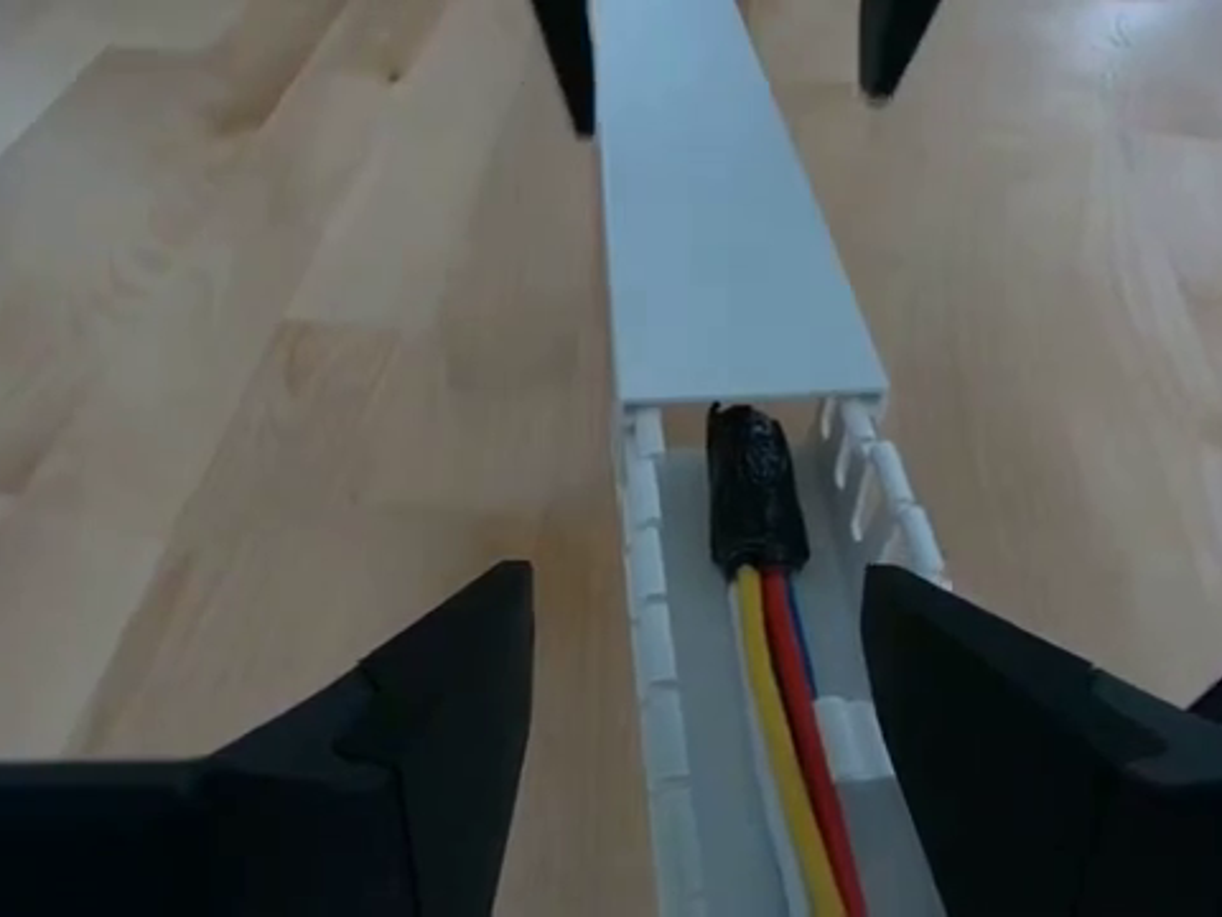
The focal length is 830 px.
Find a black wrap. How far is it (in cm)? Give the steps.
Pixel: (754, 518)
Edges: (711, 489), (793, 486)
Size in the image = sqrt((793 - 711)^2 + (489 - 486)^2) = 82 px
Actual size: about 1.7 cm
Depth = focal length * actual size / size in the image = 830 * 1.7 / 82 = 17.2 cm
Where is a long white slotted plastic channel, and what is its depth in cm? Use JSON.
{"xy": [864, 480], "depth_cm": 15.3}
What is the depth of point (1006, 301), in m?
0.24
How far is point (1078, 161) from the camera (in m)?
0.28
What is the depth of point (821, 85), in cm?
31.3
